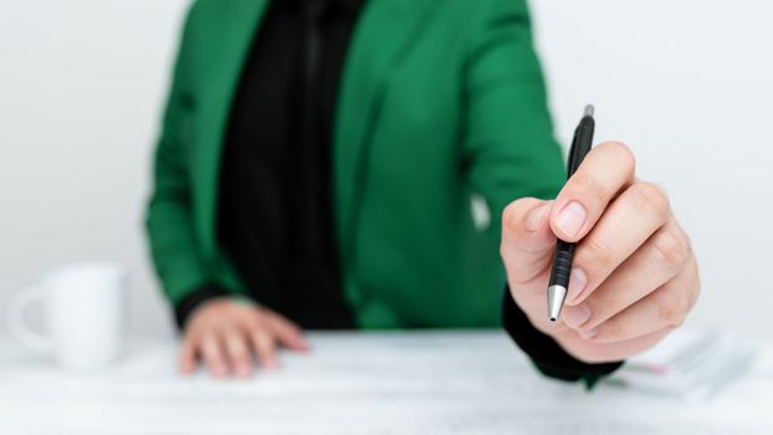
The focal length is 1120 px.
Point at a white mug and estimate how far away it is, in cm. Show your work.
Position in the image: (76, 315)
Edges: (16, 339), (124, 293)
Apparent size = sqrt((124 - 16)^2 + (339 - 293)^2) = 117 px
True size ≈ 12.0 cm
Depth = focal length * true size / apparent size = 1120 * 12.0 / 117 = 114.9 cm
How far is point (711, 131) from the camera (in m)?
1.400
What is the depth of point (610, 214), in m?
0.752
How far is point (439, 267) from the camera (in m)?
1.365
